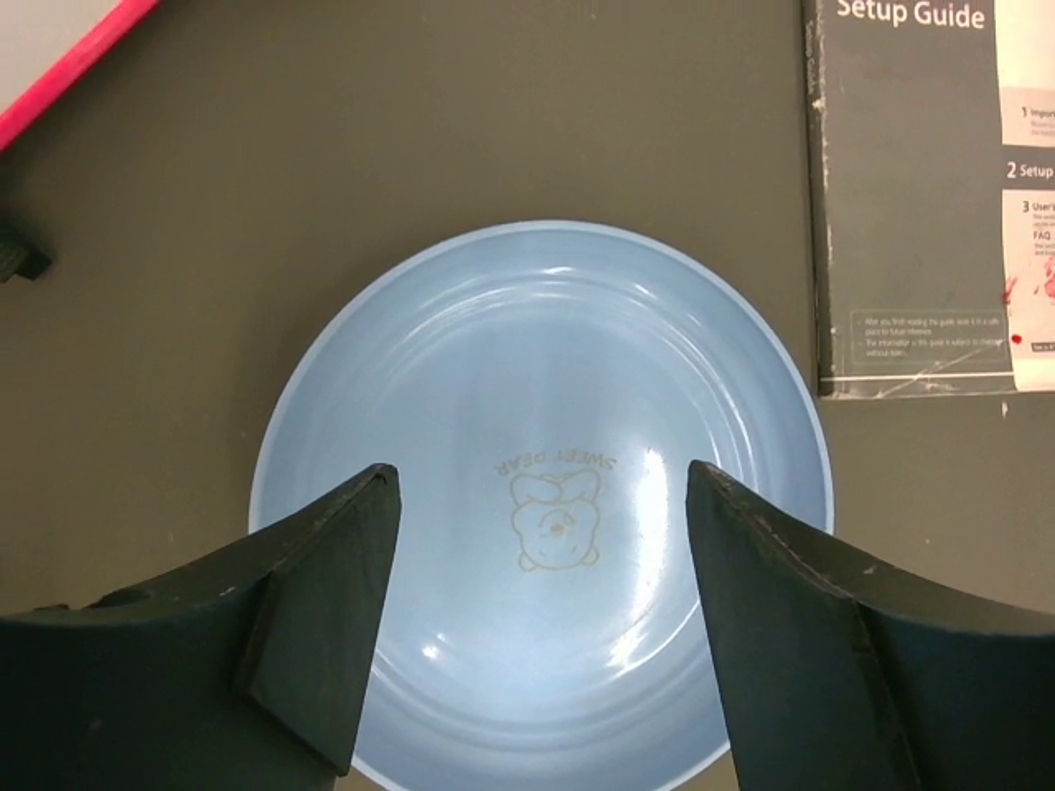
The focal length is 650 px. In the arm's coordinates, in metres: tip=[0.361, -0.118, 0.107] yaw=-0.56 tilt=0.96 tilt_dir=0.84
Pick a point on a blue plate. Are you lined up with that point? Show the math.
Blue plate: at (546, 313)
Where the gripper would land if lowered straight down: (489, 467)
Error right in the picture ≈ 0.019 m
Error up in the picture ≈ 0.054 m
Picture right, in the arm's axes = (cos(yaw), sin(yaw)) = (cos(-0.56), sin(-0.56)) = (0.847, -0.531)
Picture up, in the arm's axes = (-sin(yaw), cos(yaw)) = (0.531, 0.847)
Move = error right × picture right + error up × picture up = 0.019 × (0.847, -0.531) + 0.054 × (0.531, 0.847) = (0.045, 0.036) m
Goal = tip + move = (0.361, -0.118) + (0.045, 0.036) = (0.406, -0.082) m
Distance to move = √(0.045² + 0.036²) = 0.058 m
Lined up (within 0.02 m)? 0.058 ≥ 0.02, so no
